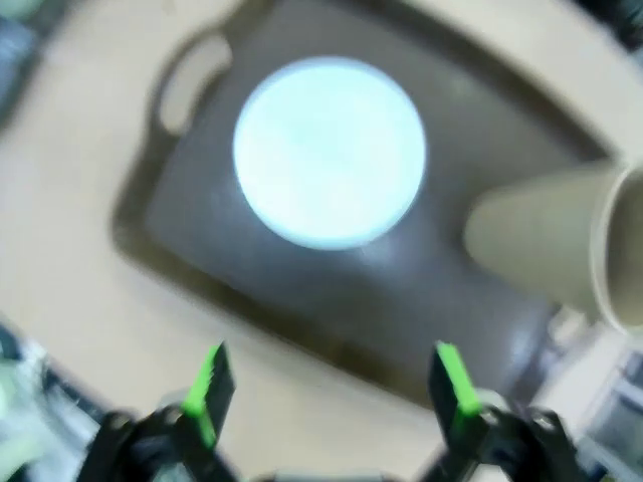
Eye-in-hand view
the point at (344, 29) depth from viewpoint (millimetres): 254
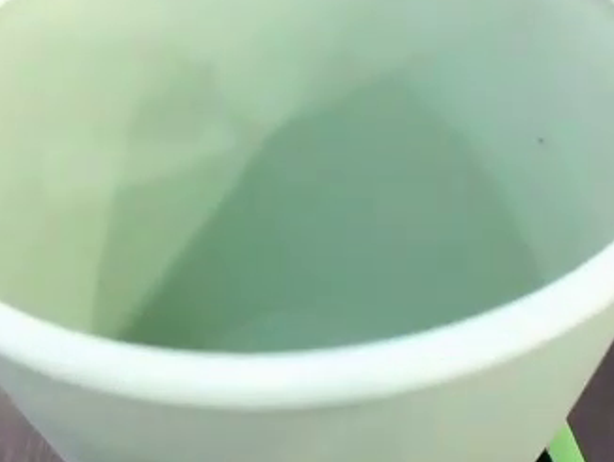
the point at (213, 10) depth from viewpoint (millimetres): 111
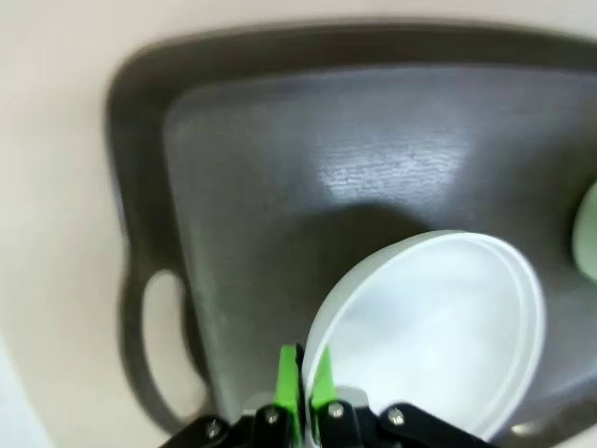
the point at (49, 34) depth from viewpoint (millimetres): 139
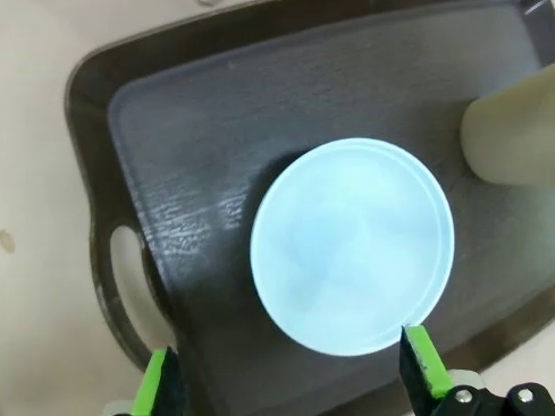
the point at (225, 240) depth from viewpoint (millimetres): 249
